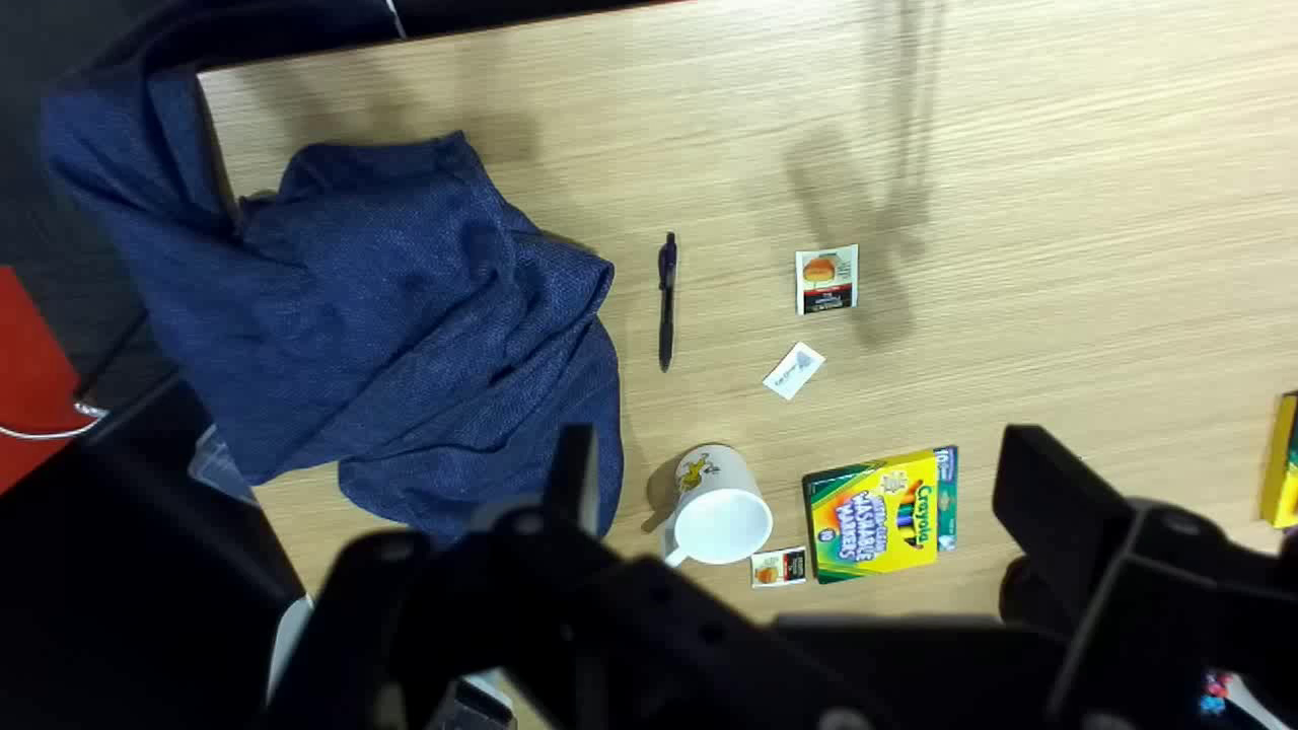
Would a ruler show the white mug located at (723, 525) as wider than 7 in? no
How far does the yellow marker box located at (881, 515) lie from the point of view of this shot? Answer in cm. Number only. 86.8
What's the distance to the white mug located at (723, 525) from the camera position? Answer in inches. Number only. 29.3
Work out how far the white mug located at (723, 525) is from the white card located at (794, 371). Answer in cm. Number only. 17.1
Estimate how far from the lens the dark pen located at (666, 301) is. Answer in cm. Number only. 68.8
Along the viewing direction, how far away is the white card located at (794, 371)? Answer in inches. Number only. 29.6
